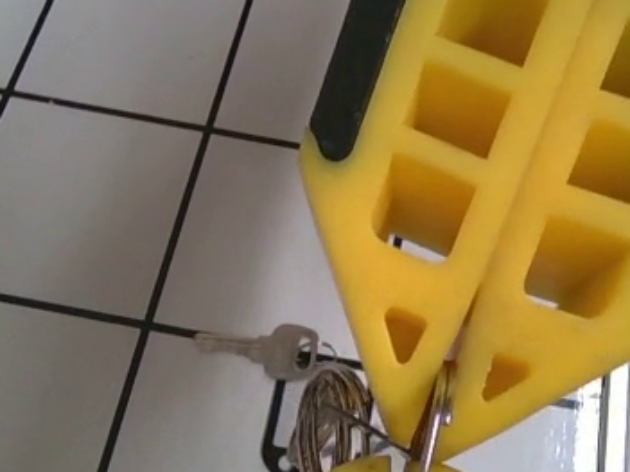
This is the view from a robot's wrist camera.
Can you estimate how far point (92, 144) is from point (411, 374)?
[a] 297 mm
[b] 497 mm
[a] 297 mm
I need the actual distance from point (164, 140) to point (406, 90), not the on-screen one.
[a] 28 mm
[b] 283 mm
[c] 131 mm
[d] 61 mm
[b] 283 mm
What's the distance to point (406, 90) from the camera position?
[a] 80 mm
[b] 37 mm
[a] 80 mm
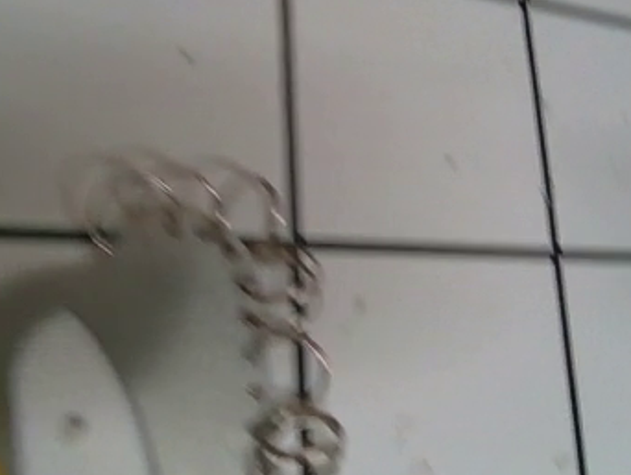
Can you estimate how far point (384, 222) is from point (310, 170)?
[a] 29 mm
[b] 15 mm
[a] 29 mm
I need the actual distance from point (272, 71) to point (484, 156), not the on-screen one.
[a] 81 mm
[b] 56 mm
[a] 81 mm
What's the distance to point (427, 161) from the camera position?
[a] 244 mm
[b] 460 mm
[a] 244 mm
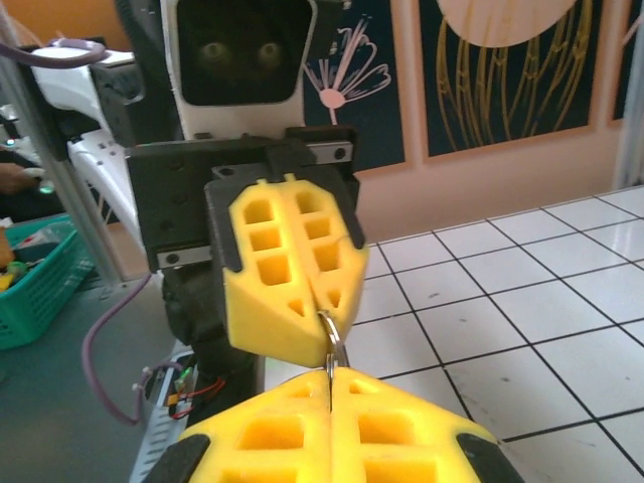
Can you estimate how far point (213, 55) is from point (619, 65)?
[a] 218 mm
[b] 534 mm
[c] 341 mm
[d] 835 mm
[d] 835 mm
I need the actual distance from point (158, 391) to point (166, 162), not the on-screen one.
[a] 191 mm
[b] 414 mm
[b] 414 mm
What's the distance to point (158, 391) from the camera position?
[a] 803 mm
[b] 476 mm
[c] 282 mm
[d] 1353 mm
[b] 476 mm
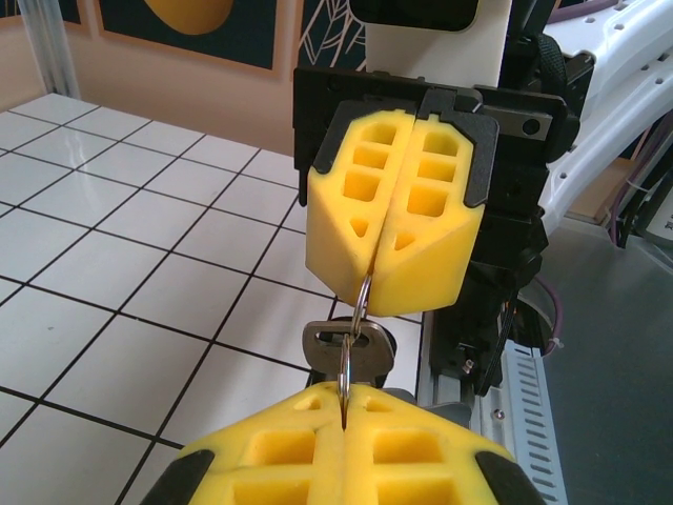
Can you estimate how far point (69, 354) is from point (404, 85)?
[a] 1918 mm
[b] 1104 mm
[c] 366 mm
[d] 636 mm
[c] 366 mm
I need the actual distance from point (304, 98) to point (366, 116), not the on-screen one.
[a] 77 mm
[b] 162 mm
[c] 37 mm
[c] 37 mm
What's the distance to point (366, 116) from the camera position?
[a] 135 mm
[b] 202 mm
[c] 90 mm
[a] 135 mm
